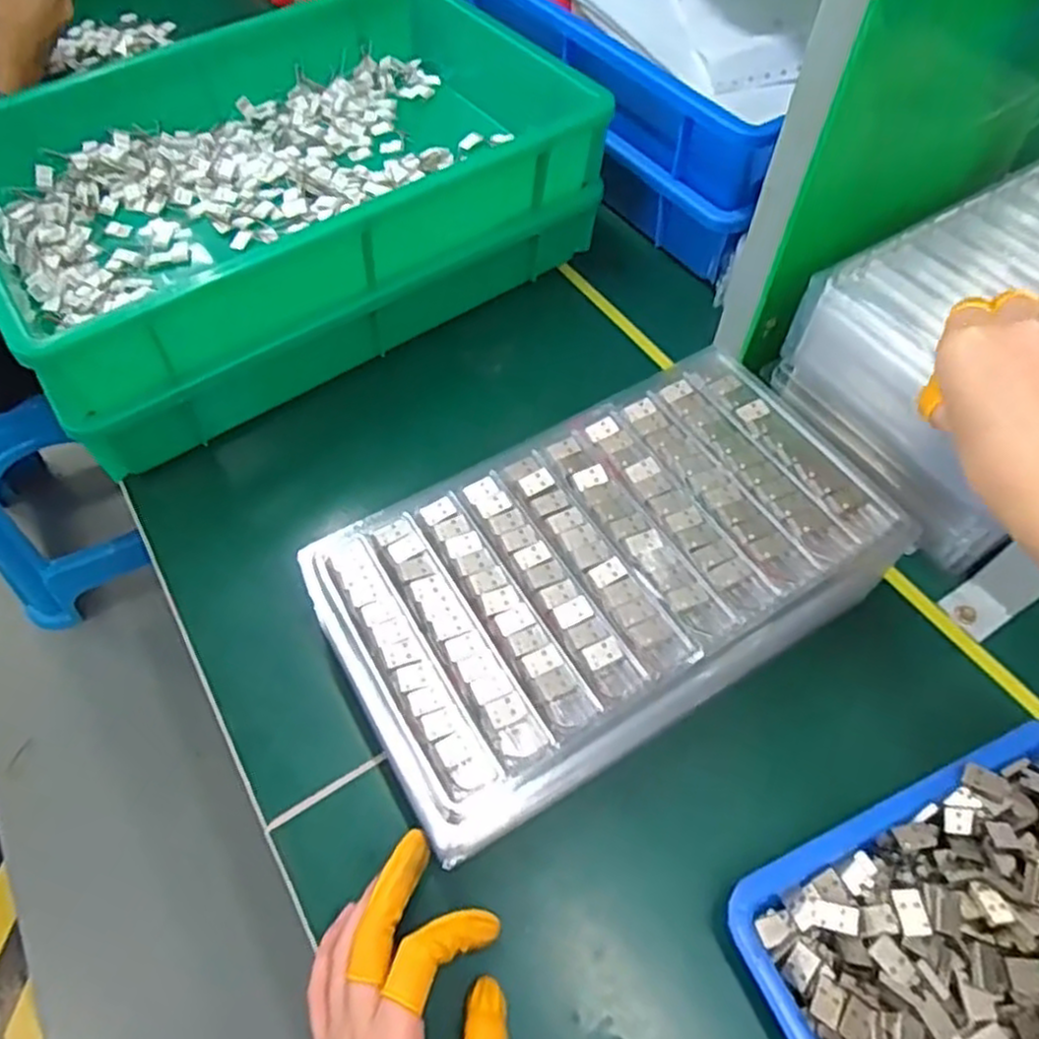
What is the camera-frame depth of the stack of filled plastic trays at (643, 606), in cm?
44.2
